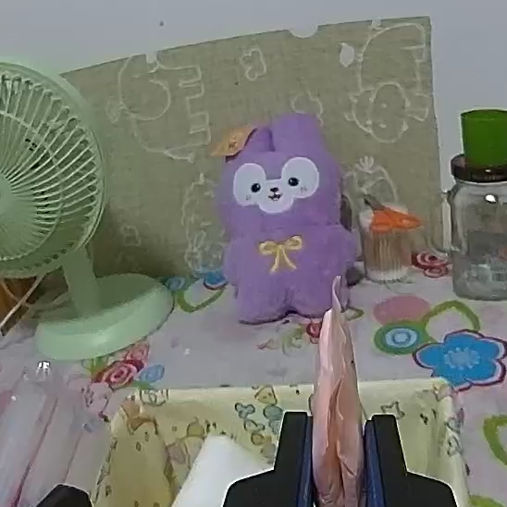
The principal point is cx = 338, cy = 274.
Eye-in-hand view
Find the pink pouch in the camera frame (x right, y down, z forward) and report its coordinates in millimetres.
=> (0, 22, 111)
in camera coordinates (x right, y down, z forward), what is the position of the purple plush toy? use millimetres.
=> (-44, -42, 562)
